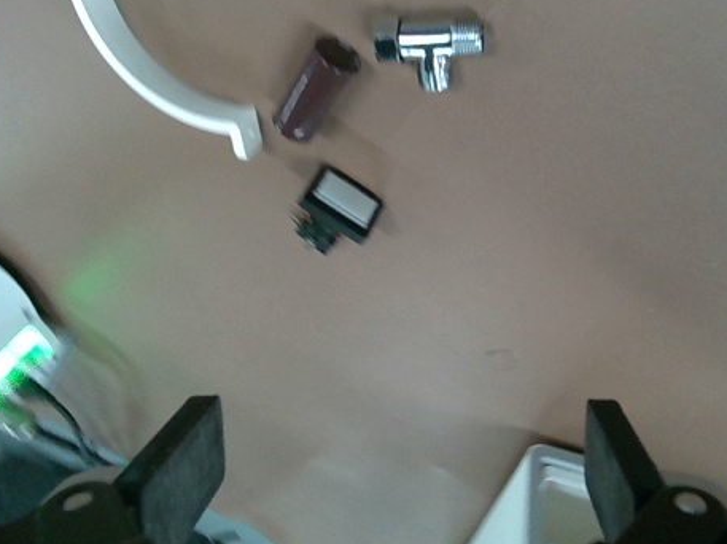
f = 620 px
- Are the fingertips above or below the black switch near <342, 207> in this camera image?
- In the camera image, the fingertips are below the black switch near <342, 207>.
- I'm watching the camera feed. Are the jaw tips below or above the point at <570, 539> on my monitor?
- The jaw tips appear above the point at <570, 539> in the 2D image.
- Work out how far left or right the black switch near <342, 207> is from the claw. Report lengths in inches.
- Just about 2.1 in to the left.
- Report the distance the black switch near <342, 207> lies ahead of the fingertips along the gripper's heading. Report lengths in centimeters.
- It's 23.9 cm.
